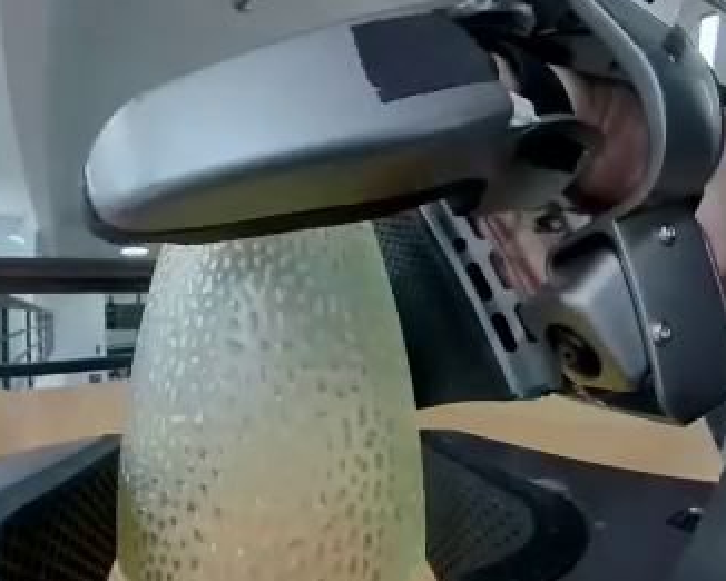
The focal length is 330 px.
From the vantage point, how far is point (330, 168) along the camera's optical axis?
0.060m

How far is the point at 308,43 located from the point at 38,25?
6.107ft

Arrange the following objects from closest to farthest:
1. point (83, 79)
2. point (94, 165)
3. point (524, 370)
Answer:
1. point (94, 165)
2. point (524, 370)
3. point (83, 79)

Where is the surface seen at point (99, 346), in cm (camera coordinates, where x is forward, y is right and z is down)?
(454.8, -442.3, 104.5)

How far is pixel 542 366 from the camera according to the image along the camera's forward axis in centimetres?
13.1

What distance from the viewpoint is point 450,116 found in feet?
0.198

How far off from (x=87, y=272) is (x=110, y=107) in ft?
10.911

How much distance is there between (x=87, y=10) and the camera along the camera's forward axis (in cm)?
147.6

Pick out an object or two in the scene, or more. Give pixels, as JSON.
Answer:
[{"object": "cup", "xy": [268, 421]}]

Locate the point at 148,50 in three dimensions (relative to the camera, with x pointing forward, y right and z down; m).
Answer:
(2.087, -1.720, -2.124)

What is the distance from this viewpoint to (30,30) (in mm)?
744

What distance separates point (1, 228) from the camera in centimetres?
267.0

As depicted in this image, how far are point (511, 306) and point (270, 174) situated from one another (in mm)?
111

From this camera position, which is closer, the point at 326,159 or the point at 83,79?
the point at 326,159

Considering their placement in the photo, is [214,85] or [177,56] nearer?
[214,85]

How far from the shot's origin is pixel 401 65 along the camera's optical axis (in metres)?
0.060

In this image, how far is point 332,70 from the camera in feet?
0.190

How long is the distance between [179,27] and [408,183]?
3.221 m
